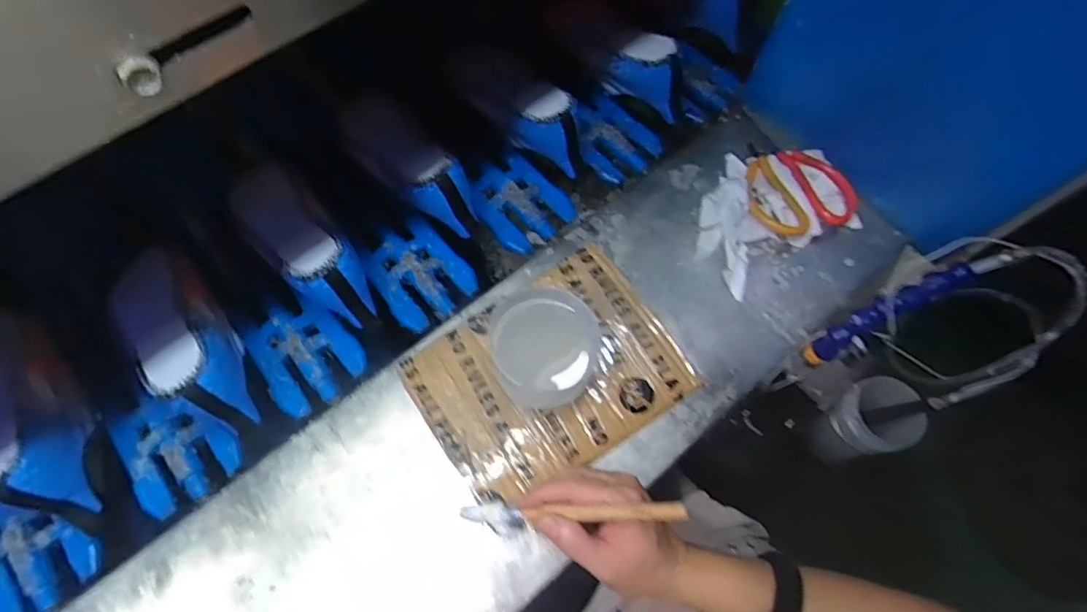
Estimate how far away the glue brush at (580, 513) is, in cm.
41.6
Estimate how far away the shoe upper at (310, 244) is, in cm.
57.1
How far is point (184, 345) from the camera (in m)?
0.484
